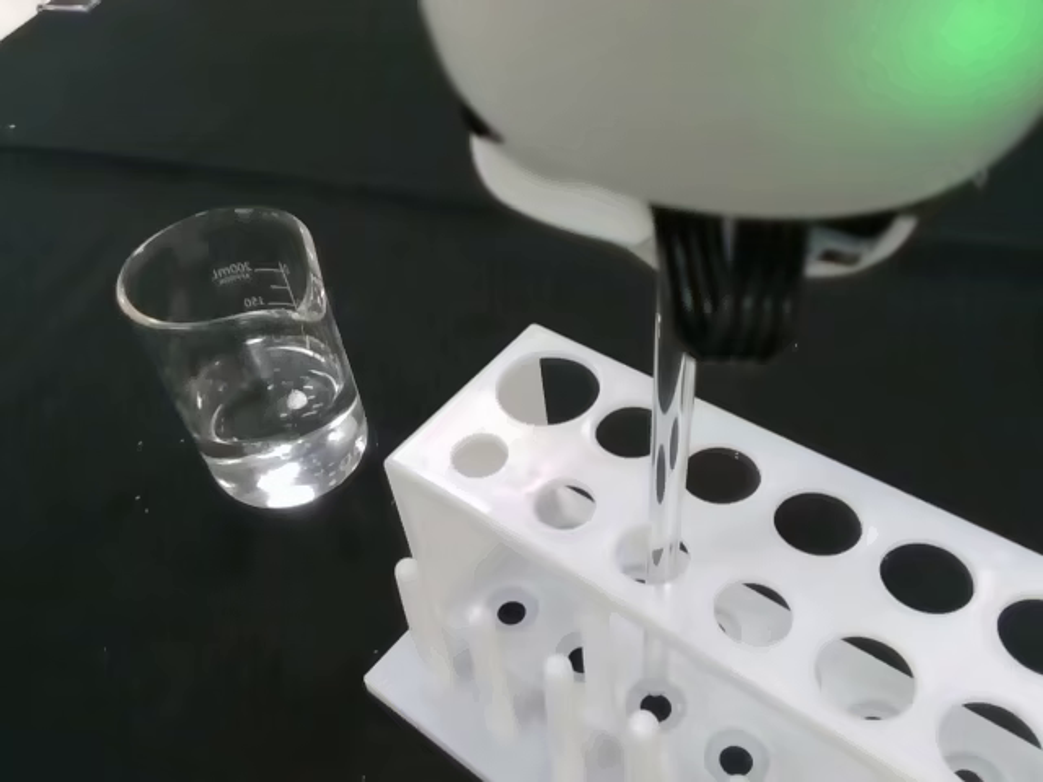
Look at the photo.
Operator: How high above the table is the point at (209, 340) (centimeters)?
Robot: Approx. 9.0 centimetres.
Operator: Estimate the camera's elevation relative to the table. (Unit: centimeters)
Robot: Approx. 30.3 centimetres.
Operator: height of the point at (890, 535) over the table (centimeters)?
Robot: Approx. 9.1 centimetres.
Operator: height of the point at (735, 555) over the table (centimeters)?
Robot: Approx. 9.1 centimetres.
